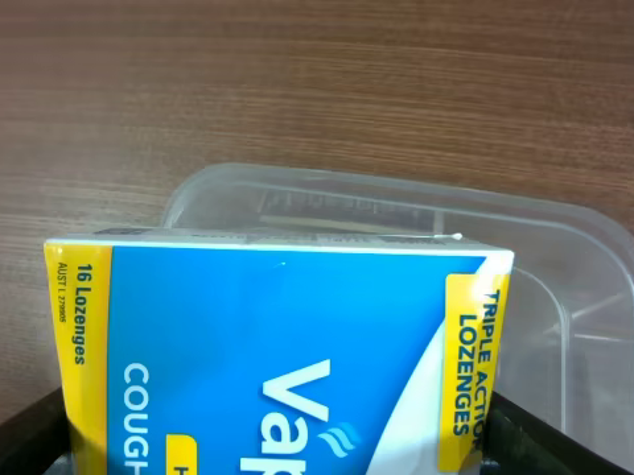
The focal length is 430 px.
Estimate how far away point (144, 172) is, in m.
0.260
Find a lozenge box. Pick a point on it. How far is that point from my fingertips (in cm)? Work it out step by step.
Where the fingertips would meet: at (284, 393), depth ~ 9.5 cm
Lozenge box: at (272, 355), depth ~ 7.3 cm
Forward = object depth - fingertip depth = 7.3 - 9.5 = -2.2 cm
Right of the fingertips ~ -0.2 cm
Down from the fingertips ~ -1.5 cm
Straight-line distance = sqrt(forward**2 + right**2 + down**2) = sqrt((-2.2)**2 + (-0.2)**2 + (-1.5)**2) = 2.7 cm
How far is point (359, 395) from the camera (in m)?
0.073
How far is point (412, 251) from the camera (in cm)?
7.2
